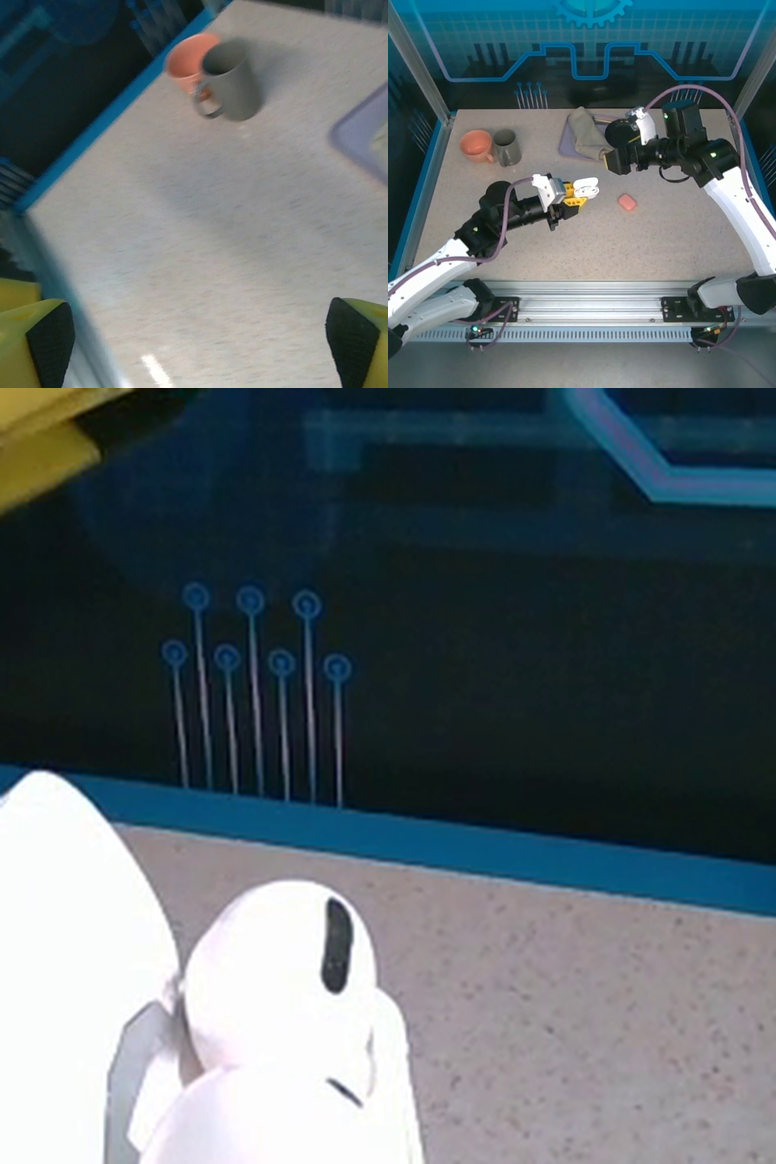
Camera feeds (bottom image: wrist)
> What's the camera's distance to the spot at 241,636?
0.787 m.
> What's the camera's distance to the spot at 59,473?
0.219 m.
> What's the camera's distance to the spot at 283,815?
0.813 m.
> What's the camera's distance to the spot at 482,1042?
0.598 m.
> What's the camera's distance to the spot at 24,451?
0.210 m.
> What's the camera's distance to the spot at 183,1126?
0.073 m.
